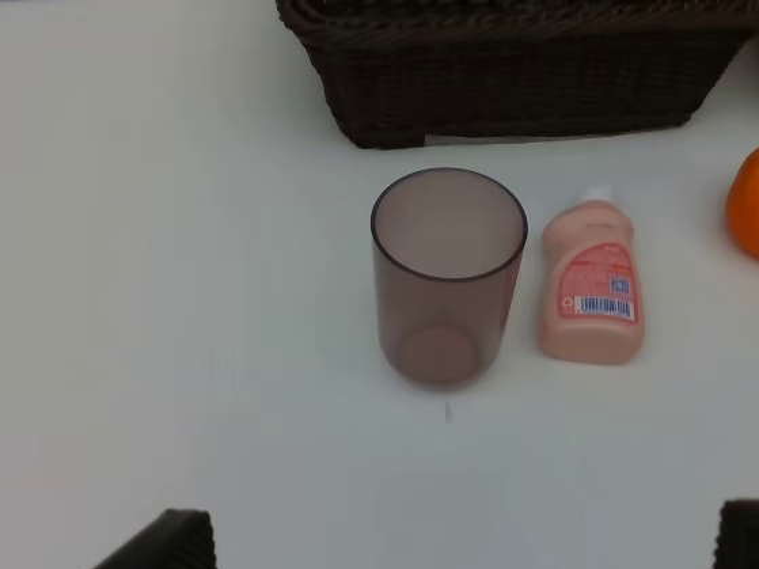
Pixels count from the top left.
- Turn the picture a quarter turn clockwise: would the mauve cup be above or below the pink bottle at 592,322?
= above
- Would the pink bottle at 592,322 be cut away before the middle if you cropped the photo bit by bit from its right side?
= yes
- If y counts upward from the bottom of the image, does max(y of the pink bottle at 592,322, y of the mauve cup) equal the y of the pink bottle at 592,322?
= no
